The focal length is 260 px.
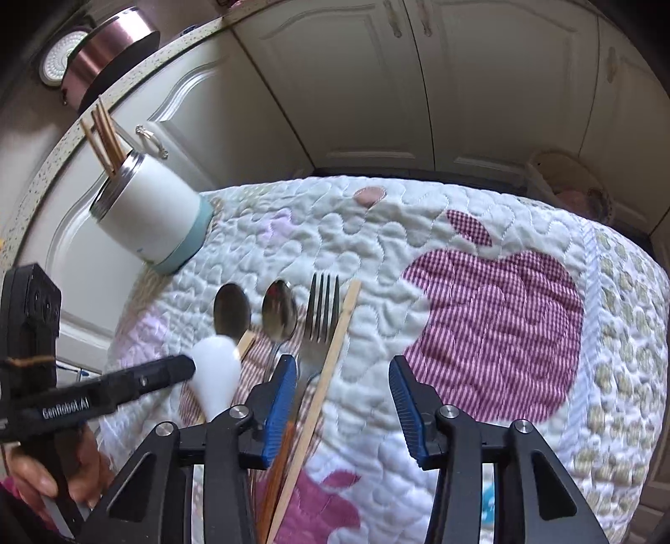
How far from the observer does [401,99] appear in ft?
1.739

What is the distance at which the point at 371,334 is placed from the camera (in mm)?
155

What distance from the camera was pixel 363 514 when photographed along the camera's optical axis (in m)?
0.110

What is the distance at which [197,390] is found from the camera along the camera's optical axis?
16.5 cm

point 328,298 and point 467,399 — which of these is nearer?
point 467,399

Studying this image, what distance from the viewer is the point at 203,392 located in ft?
0.530

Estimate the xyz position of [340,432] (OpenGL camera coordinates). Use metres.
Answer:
(0.002, -0.080, -0.137)

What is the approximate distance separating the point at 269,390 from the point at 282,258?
12.6 centimetres

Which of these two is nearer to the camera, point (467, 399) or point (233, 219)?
point (467, 399)

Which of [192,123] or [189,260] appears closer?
[189,260]

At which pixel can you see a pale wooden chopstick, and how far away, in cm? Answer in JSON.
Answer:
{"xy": [335, 339], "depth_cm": 16.1}

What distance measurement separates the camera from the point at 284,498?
0.126 metres

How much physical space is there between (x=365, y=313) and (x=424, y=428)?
96mm

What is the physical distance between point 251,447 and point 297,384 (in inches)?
3.76

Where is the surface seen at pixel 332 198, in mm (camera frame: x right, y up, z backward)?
(-3, 80, -200)

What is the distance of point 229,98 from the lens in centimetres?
49.0

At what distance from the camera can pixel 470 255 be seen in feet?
0.489

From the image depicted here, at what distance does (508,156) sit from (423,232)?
2.260 feet
